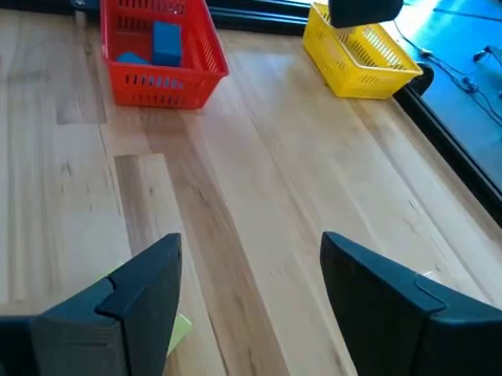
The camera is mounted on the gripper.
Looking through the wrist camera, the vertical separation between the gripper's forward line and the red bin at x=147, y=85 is 3.5 centimetres up.
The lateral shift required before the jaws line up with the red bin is 8.1 centimetres left.
